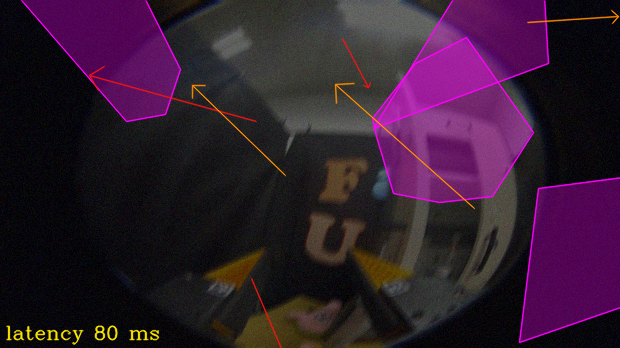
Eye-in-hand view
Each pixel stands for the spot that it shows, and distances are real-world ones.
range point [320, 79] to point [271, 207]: 72 inches
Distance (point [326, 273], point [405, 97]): 38 inches
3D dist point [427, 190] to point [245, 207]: 30 inches
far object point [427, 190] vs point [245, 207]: Point [245, 207]
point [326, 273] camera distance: 29 inches
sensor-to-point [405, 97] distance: 8 inches
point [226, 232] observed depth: 23 inches
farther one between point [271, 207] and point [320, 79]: Point [320, 79]
